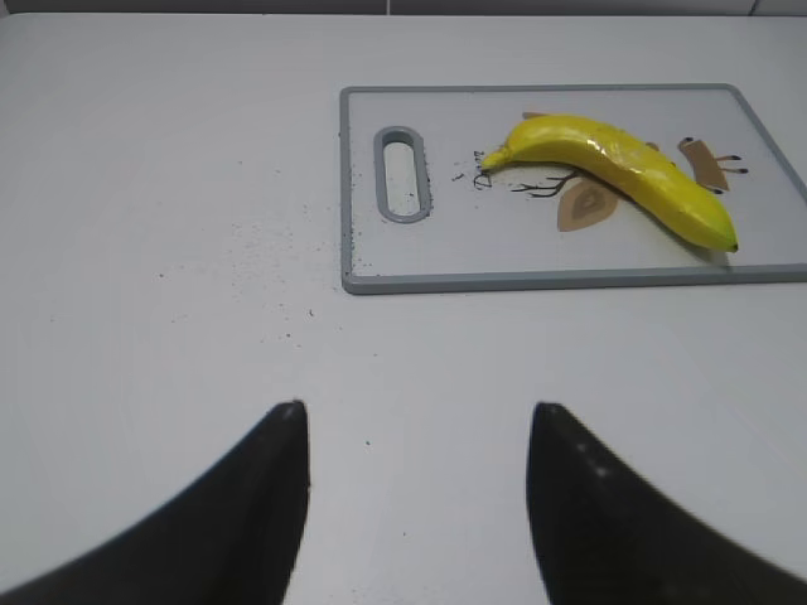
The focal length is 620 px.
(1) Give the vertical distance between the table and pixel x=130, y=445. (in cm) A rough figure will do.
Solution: Approximately 0 centimetres
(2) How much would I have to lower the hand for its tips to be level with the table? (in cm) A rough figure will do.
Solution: Approximately 22 centimetres
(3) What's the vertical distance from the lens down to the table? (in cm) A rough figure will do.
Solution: Approximately 33 centimetres
